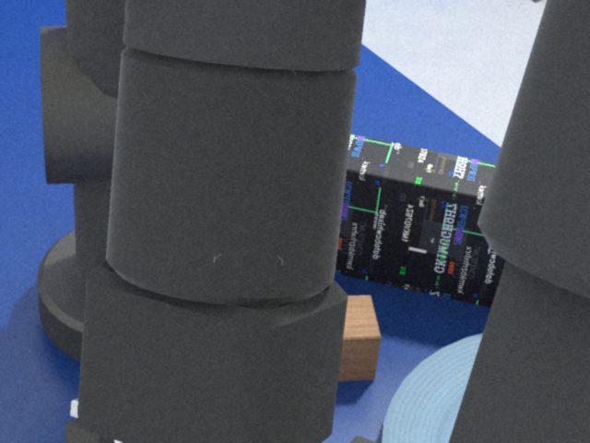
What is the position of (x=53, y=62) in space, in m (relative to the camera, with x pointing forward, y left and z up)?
(0.727, 0.135, 0.089)

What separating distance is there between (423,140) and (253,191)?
2.311 ft

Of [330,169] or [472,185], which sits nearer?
[330,169]

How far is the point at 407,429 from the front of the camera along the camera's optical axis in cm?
80.0

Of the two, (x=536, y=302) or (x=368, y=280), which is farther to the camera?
(x=368, y=280)

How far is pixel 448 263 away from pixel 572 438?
664 mm

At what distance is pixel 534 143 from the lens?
8.79 inches

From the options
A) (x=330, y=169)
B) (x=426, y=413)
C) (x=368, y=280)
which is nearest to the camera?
(x=330, y=169)

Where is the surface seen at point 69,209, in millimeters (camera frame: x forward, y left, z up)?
(958, 166, 9)

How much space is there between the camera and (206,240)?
0.37 m

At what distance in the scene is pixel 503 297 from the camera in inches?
9.28

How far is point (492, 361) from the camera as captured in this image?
0.24 meters

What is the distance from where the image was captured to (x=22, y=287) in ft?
2.92

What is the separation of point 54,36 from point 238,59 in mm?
405

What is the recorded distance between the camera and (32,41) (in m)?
1.13

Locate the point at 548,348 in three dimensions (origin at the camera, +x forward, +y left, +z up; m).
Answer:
(0.232, -0.045, -0.023)

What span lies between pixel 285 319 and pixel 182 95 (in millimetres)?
71

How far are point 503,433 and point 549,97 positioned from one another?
0.201 feet

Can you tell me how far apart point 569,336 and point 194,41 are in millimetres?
164

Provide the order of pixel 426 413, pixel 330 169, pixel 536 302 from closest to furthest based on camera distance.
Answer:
pixel 536 302, pixel 330 169, pixel 426 413

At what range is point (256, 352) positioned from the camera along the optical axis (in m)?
0.37

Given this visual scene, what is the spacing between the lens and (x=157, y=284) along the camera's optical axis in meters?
0.38

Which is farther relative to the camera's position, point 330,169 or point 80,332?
point 80,332
